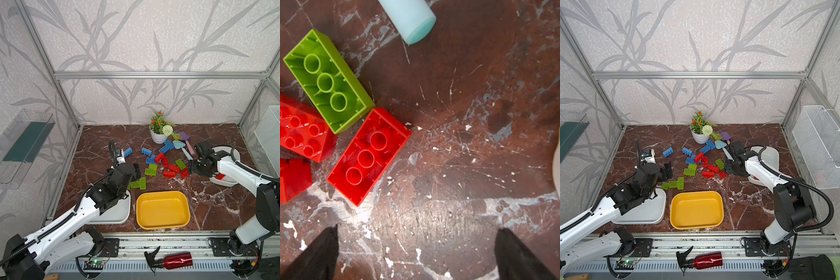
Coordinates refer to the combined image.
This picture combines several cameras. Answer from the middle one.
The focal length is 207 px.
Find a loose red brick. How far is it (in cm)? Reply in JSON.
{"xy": [369, 157], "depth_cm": 15.5}
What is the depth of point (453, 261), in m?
0.172
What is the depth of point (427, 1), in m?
0.151
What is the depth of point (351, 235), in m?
0.185
